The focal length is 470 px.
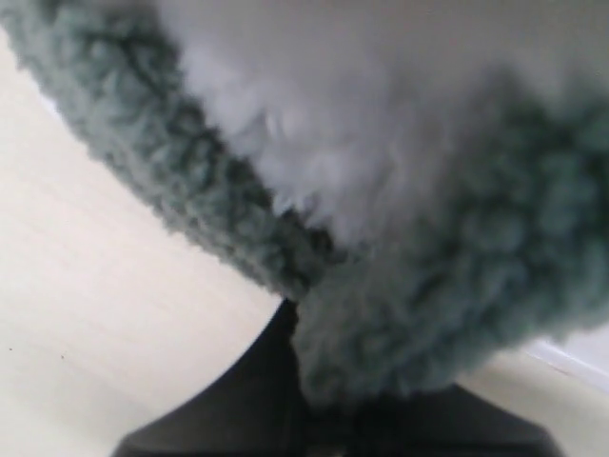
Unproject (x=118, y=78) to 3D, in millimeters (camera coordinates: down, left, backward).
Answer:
(-26, 37, -93)

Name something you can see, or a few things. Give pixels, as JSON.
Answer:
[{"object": "scarf", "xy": [447, 305]}, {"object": "white fluff", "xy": [324, 86]}]

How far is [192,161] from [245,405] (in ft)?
0.170

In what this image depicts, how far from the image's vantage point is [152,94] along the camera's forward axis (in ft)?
0.313

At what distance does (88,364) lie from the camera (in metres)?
0.164

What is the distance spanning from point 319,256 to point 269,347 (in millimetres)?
24

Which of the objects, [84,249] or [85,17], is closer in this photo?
[85,17]

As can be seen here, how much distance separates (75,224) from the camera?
0.168 metres

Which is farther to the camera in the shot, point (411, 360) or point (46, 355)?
point (46, 355)

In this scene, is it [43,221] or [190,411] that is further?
[43,221]

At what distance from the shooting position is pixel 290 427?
5.7 cm

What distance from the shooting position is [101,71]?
0.093m

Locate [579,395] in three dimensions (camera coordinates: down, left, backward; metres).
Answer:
(0.051, -0.077, -0.131)

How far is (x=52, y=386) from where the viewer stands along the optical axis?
0.166 m

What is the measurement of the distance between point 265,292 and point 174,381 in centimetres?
4.3

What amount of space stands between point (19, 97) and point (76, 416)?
11.7cm

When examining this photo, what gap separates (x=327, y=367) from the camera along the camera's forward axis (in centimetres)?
7.3

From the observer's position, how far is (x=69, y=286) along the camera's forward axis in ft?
0.549
